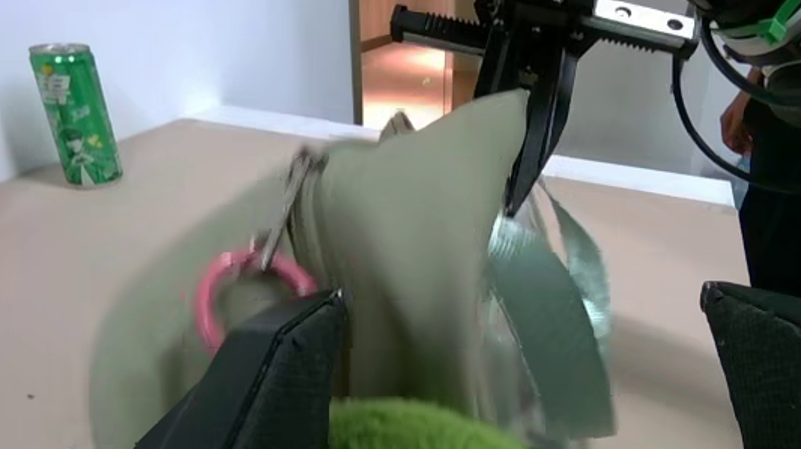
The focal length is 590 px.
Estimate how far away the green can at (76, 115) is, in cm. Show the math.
Real size ≈ 13.9 cm
Edges: (58, 44), (95, 185)
Size in the image = √((95 - 58)² + (185 - 44)²) = 146 px
Distance from the camera = focal length · real size / size in the image = 590 · 13.9 / 146 = 56.2 cm
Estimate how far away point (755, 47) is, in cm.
30.8
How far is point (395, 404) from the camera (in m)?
0.09
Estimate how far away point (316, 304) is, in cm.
8.8
